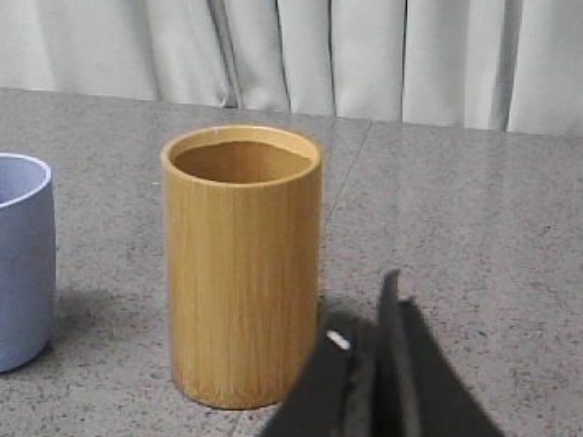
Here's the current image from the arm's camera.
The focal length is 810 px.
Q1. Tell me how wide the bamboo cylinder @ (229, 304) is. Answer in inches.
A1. ~3 inches

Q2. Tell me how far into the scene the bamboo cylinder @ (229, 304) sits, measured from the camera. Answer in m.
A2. ~0.40 metres

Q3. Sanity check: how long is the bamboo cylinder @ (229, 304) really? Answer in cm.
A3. ~15 centimetres

